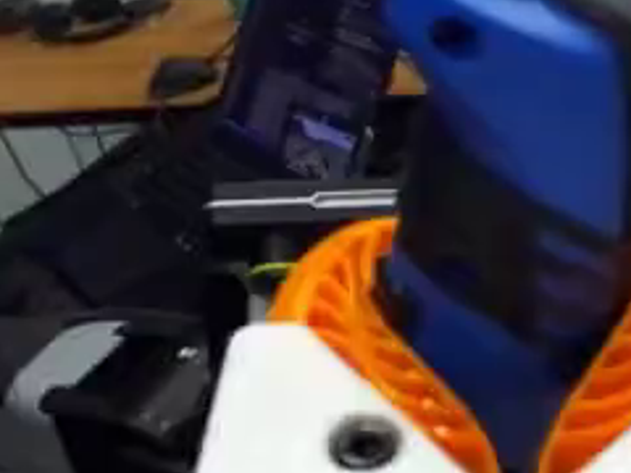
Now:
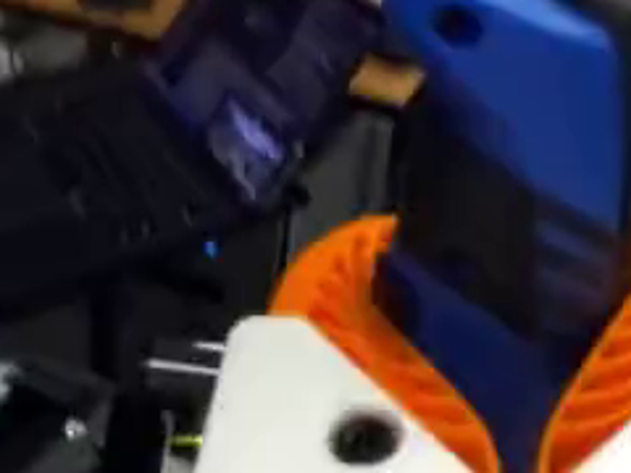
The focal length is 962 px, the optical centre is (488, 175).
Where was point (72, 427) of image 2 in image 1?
[187, 351]
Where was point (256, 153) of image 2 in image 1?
[331, 146]
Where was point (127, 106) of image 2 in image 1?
[208, 151]
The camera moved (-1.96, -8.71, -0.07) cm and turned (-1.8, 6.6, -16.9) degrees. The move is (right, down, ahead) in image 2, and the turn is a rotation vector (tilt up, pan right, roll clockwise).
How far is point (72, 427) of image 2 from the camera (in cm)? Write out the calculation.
In image 1: (187, 351)
Lens distortion: small
Without the rotation = (187, 351) rotated by (1.8, -6.6, 16.9) degrees = (27, 212)
Parallax in y = 212 − 427 = -215 px
Pixels from centre = 212 − 175 = 37 px
Depth = (focal length × move down − pixels from centre × move ahead) ÷ parallax = (962 × (-8.71) − 37 × (-0.07)) ÷ (-215) = (-8379.02 − (-2.59)) ÷ (-215) = -8376.43 ÷ (-215) = 39.0 cm
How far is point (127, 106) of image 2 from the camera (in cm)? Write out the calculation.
In image 1: (208, 151)
Lens distortion: small
Without the rotation = (208, 151) rotated by (1.8, -6.6, 16.9) degrees = (109, 19)
Parallax in y = 19 − 106 = -87 px
Pixels from centre = 19 − 175 = -156 px
Depth = (focal length × move down − pixels from centre × move ahead) ÷ parallax = (962 × (-8.71) − (-156) × (-0.07)) ÷ (-87) = (-8379.02 − 10.92) ÷ (-87) = -8389.94 ÷ (-87) = 96.4 cm
